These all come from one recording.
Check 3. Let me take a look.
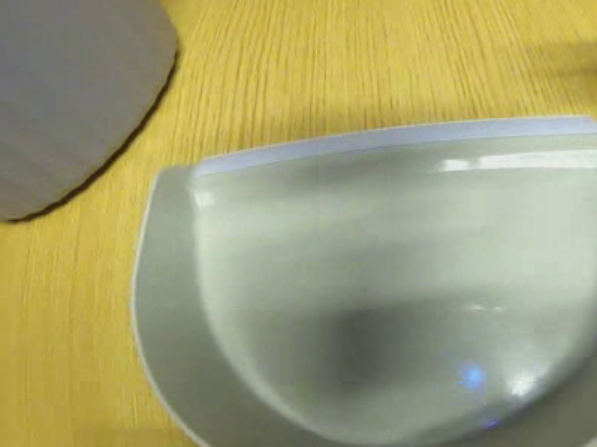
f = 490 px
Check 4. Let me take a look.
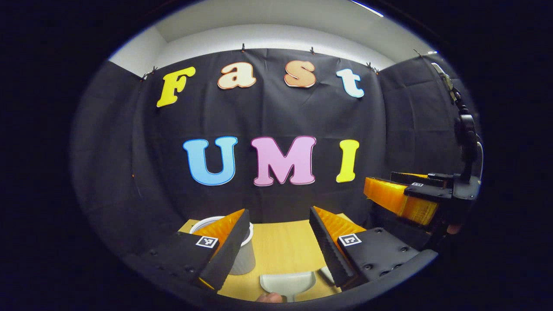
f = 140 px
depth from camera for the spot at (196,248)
5.4 centimetres
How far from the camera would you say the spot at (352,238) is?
6.2 centimetres
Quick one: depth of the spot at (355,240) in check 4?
5.9 centimetres
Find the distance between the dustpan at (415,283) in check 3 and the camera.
14.3 centimetres
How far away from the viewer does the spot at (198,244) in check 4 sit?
5.8 centimetres
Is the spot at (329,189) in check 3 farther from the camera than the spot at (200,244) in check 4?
yep
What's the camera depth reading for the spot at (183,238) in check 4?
6.1 centimetres
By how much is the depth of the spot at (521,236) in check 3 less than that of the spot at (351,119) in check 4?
36.5 centimetres
